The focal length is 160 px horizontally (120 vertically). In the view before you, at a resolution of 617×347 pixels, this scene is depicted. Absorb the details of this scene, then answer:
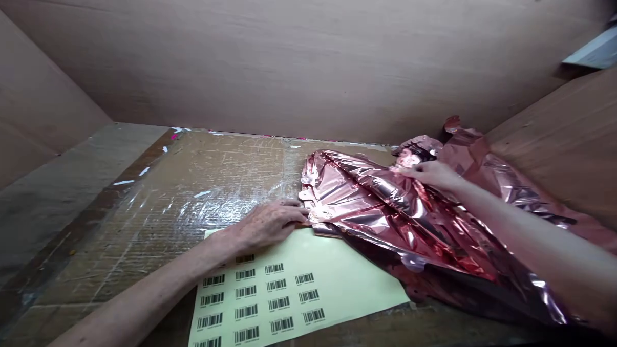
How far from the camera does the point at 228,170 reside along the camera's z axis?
0.38 meters

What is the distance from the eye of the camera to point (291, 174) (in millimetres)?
413

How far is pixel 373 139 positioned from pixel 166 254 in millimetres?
677

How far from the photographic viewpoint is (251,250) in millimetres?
213

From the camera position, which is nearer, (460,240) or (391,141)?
(460,240)

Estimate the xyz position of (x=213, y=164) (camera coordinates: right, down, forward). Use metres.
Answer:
(-0.234, -0.028, 0.383)

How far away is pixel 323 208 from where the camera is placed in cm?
33.5

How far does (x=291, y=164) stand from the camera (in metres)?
0.44

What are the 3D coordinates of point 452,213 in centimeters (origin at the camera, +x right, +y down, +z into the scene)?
(28.1, 10.6, 33.6)

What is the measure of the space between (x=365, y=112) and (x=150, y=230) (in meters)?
0.64

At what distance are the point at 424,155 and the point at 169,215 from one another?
0.67 meters

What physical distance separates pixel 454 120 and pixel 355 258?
608mm

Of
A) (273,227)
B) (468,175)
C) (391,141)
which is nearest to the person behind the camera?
(273,227)

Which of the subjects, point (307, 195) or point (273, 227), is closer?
point (273, 227)

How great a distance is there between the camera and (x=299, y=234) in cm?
29.1

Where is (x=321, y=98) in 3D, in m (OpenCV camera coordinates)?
(0.034, -0.287, 0.480)

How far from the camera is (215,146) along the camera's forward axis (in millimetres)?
431

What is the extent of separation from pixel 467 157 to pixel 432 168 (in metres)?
0.25

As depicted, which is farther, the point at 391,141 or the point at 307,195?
the point at 391,141

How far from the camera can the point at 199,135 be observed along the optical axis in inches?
17.78

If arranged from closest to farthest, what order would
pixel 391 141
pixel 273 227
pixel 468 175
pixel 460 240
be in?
1. pixel 273 227
2. pixel 460 240
3. pixel 468 175
4. pixel 391 141

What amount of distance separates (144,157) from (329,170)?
17.97 inches

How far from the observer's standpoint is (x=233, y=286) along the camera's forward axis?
0.716 feet
